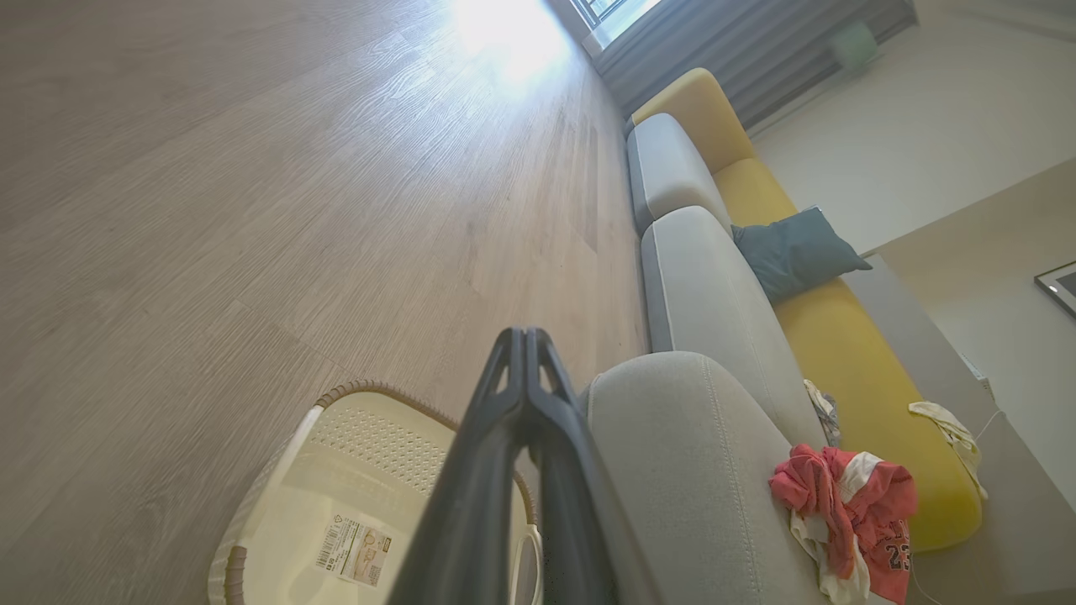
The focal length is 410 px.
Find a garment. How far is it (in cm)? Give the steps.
Position in the image: (842, 486)
Edges: (769, 480), (908, 538)
Size in pixels = sqrt((908 - 769)**2 + (538 - 480)**2) = 151 px
True size ~ 19.2 cm
Distance from the camera = focal length * true size / size in pixels = 410 * 19.2 / 151 = 52.1 cm
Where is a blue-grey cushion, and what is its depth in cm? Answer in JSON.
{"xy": [797, 255], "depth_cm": 171.9}
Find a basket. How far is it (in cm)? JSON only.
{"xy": [315, 540], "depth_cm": 42.5}
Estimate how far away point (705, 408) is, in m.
0.618
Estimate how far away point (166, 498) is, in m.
0.357
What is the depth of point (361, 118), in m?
0.788
